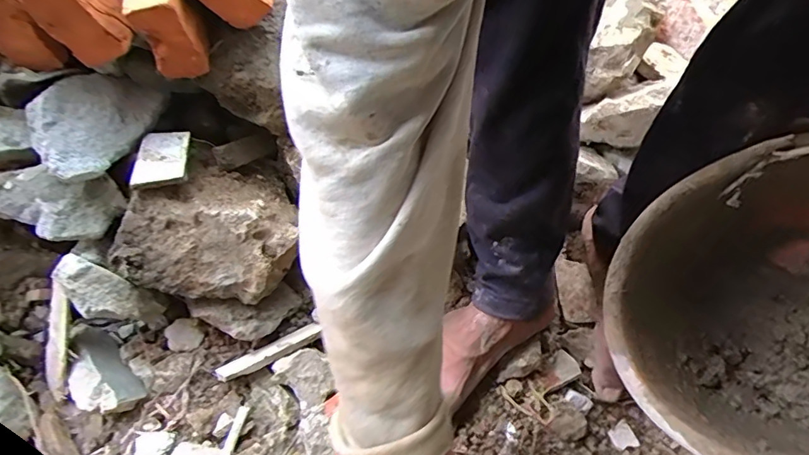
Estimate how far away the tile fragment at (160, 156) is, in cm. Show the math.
Edge pixels: (130, 187), (190, 132)
Actual span ≈ 7.6 cm
Apparent span = √((190 − 130)² + (187 − 132)²) = 81 px
Focal length ≈ 490 px
Depth = focal length × actual span / apparent span = 490 × 7.6 / 81 = 46.0 cm
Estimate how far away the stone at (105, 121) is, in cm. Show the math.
Edge pixels: (24, 109), (164, 109)
Actual span ≈ 13.1 cm
Apparent span = 164 − 24 = 140 px
Depth = focal length × actual span / apparent span = 490 × 13.1 / 140 = 45.9 cm
